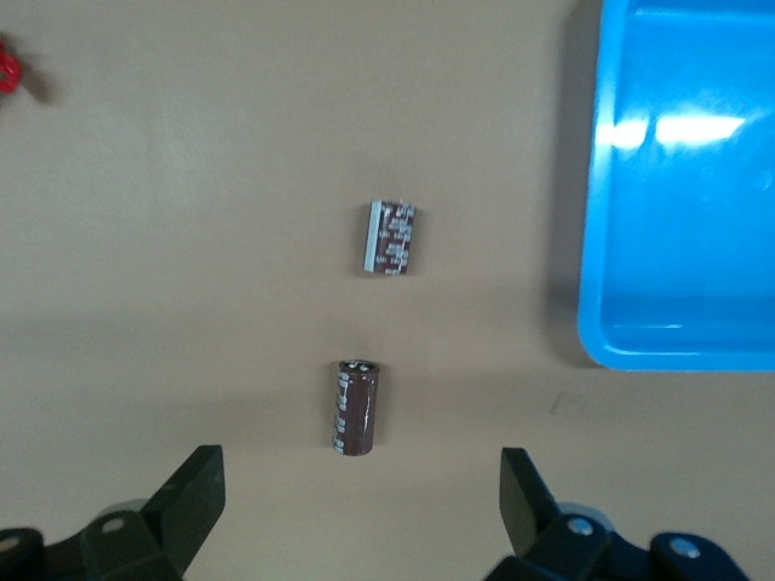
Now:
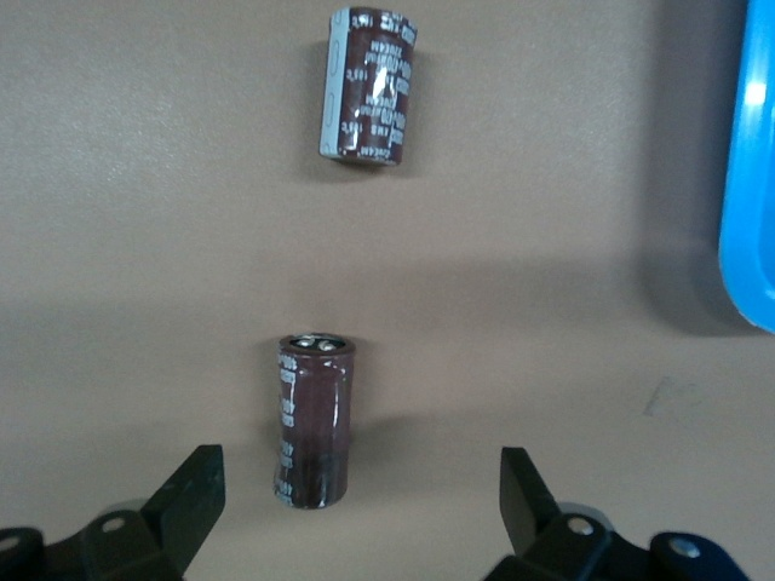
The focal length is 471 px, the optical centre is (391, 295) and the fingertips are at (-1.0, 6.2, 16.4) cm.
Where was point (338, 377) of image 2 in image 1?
[370, 385]
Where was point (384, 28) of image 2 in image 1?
[398, 213]
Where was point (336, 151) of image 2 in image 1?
[372, 270]
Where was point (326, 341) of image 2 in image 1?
[363, 365]
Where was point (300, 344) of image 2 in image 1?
[349, 366]
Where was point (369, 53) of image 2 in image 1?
[391, 224]
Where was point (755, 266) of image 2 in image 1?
[597, 334]
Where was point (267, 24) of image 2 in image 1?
[336, 196]
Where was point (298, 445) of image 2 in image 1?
[348, 420]
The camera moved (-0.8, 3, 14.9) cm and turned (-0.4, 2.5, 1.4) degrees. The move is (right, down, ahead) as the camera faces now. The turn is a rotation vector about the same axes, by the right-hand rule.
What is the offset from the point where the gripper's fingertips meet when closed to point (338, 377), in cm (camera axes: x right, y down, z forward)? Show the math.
Match in image 1: (370, 385)
Lens distortion: small, but there's too little parallax to triangulate reliably
Depth by eye ≈ 17.0 cm
Right of the camera = (x − centre x) × depth ÷ focal length = (338 − 391) × 17.0 ÷ 471 = -1.9 cm
Down from the camera = (y − centre y) × depth ÷ focal length = (377 − 295) × 17.0 ÷ 471 = 3.0 cm
From the fingertips = (right, down, depth) − fingertips = (-1.9, 3.0, 17.0) − (-1.0, 6.2, 16.4) = (-0.9, -3.2, 0.6) cm
Between the fingers? no
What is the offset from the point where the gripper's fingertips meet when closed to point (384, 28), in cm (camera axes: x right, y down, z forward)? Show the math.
Match in image 1: (398, 213)
Lens distortion: small
With the camera's turn undone = (398, 213) rotated by (0.4, -2.5, -1.4) degrees = (375, 210)
Parallax in y = 210 − 28 = 182 px
Pixels from centre = 210 − 295 = -85 px
Depth = (focal length × move down − pixels from centre × move ahead) ÷ parallax = (471 × 3 − (-85) × 14.9) ÷ 182 = (1413 − (-1266.5)) ÷ 182 = 2679.5 ÷ 182 = 14.7 cm
Right of the camera = (x − centre x) × depth ÷ focal length = (384 − 391) × 14.7 ÷ 471 = -0.2 cm
Down from the camera = (y − centre y) × depth ÷ focal length = (28 − 295) × 14.7 ÷ 471 = -8.3 cm
From the fingertips = (right, down, depth) − fingertips = (-0.2, -8.3, 14.7) − (-1.0, 6.2, 16.4) = (0.8, -14.5, -1.7) cm
Between the fingers? no
